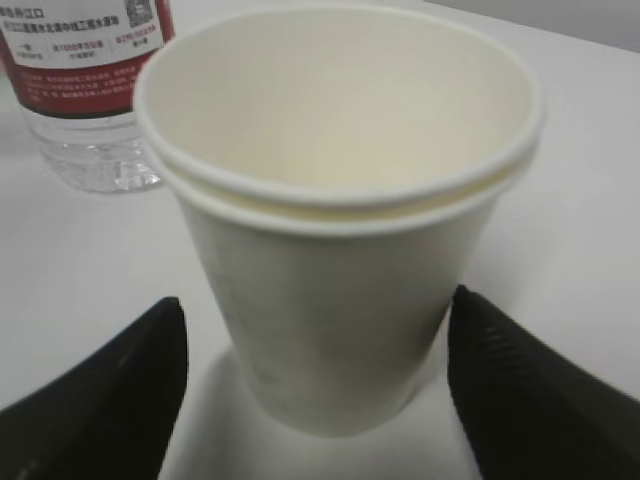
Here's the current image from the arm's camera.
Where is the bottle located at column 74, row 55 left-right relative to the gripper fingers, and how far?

Something like 0.077 meters left.

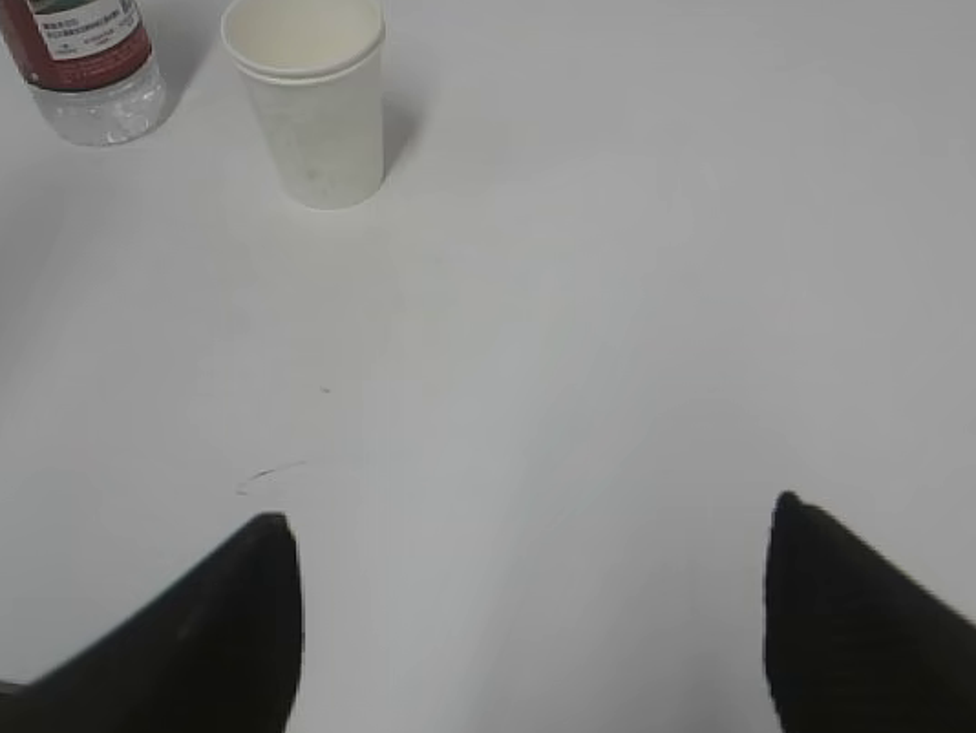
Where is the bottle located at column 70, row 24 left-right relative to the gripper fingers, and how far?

Something like 0.209 meters left.

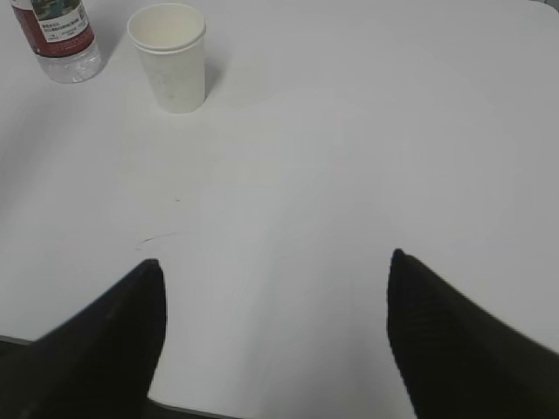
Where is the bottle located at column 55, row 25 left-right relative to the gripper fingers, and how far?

Something like 0.209 meters left.

